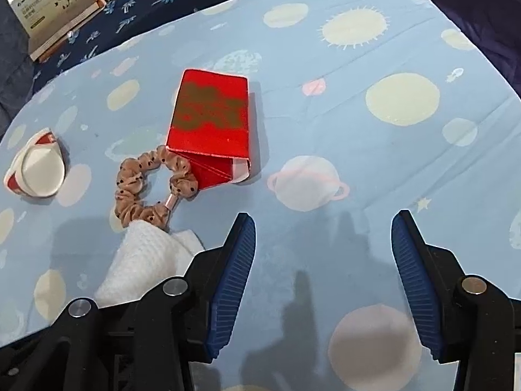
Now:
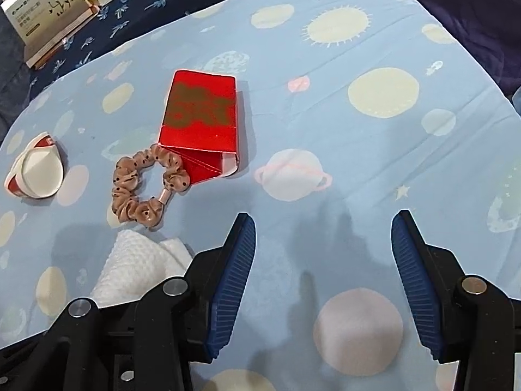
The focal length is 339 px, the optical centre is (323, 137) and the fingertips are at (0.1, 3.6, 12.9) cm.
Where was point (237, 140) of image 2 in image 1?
[249, 144]
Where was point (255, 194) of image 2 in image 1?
[268, 202]
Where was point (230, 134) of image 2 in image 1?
[242, 138]
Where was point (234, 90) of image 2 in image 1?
[246, 92]
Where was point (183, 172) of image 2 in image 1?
[191, 176]
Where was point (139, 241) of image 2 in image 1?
[142, 243]
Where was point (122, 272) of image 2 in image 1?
[124, 273]
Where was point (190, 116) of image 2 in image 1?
[200, 118]
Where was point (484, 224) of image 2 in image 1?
[506, 239]
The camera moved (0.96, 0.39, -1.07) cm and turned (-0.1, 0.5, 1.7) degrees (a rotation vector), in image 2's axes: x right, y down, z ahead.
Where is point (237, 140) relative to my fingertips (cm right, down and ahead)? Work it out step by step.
Match in image 1: (249, 144)
Lens distortion: small
Corrected for the turn = (249, 144) rotated by (0.1, -0.5, -1.7) degrees = (246, 146)
Shift in x = 246 - 237 = 9 px, too small to triangulate
Depth ~ 23.5 cm
Right of the camera = (x - centre x) * depth / focal length = (237 - 323) * 23.5 / 339 = -6.0 cm
Down from the camera = (y - centre y) * depth / focal length = (140 - 137) * 23.5 / 339 = 0.2 cm
From the fingertips = (right, down, depth) - fingertips = (-6.0, 0.2, 23.5) - (0.1, 3.6, 12.9) = (-6.1, -3.4, 10.6) cm
Between the fingers? no
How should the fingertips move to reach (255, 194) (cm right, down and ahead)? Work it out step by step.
Match in image 1: (268, 202)
Lens distortion: small
Corrected for the turn = (268, 202) rotated by (0.1, -0.5, -1.7) degrees = (267, 203)
Shift in x = 267 - 255 = 12 px
Pixels from centre = 267 - 323 = -56 px
Depth = (focal length * move right - pixels from centre * move ahead) / shift = (339 * 0.96 - (-56) * (-1.07)) / 12 = (325.44 - 59.92) / 12 = 265.52 / 12 = 22.1 cm
Right of the camera = (x - centre x) * depth / focal length = (255 - 323) * 22.1 / 339 = -4.4 cm
Down from the camera = (y - centre y) * depth / focal length = (194 - 137) * 22.1 / 339 = 3.7 cm
From the fingertips = (right, down, depth) - fingertips = (-4.4, 3.7, 22.1) - (0.1, 3.6, 12.9) = (-4.5, 0.1, 9.2) cm
Between the fingers? no
